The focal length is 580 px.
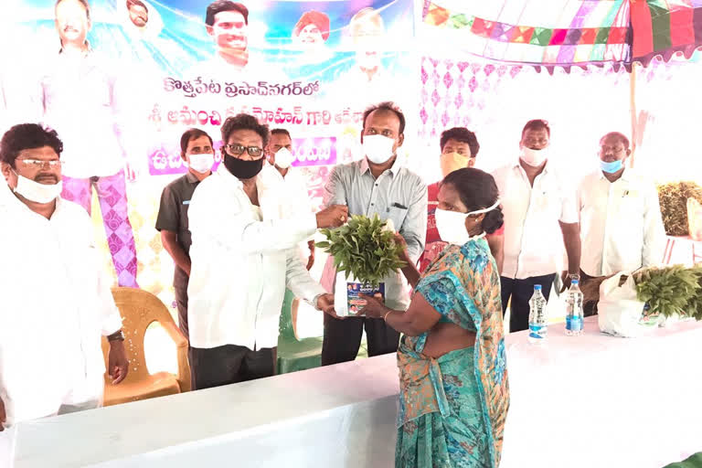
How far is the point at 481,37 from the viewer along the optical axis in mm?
3664

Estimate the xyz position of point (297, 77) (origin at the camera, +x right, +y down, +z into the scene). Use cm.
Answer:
(-28, -82, 305)

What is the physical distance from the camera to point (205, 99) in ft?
9.34

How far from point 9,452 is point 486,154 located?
300 centimetres

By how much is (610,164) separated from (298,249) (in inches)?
90.6

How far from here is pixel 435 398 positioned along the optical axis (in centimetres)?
204

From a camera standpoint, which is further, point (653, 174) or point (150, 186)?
point (653, 174)

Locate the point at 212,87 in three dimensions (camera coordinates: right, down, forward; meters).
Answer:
(-0.68, -0.72, 2.86)

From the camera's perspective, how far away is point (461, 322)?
79.7 inches

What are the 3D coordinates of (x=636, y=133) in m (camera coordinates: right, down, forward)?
(2.08, -0.73, 4.23)

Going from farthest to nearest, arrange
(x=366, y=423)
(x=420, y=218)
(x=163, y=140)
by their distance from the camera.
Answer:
(x=420, y=218), (x=163, y=140), (x=366, y=423)

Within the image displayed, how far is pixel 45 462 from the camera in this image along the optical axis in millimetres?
1795

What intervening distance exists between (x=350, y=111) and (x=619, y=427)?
7.05 ft

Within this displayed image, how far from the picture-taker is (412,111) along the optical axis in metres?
3.48

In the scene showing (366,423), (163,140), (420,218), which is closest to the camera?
(366,423)

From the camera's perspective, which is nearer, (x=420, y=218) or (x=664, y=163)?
(x=420, y=218)

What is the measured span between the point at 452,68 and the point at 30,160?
2.40 meters

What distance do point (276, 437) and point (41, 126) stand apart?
5.42 feet

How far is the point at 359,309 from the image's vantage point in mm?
2508

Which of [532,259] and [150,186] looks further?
[532,259]

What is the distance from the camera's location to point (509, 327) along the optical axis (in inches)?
154

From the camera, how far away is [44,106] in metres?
2.51

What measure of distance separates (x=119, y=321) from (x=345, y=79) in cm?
171
